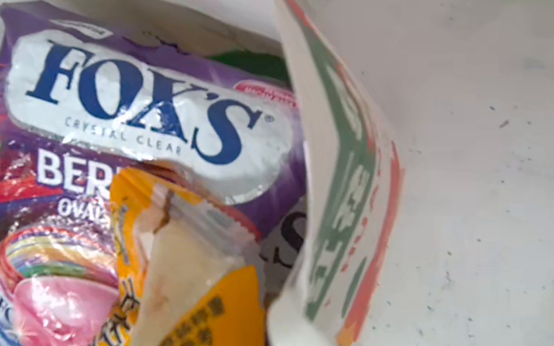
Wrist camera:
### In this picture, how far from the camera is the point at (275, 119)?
I'd say 13.6 centimetres.

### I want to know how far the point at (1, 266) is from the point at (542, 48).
The distance is about 39.7 centimetres.

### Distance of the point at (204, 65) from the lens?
Its depth is about 14.4 centimetres.

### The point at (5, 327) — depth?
It's about 15.4 centimetres away.

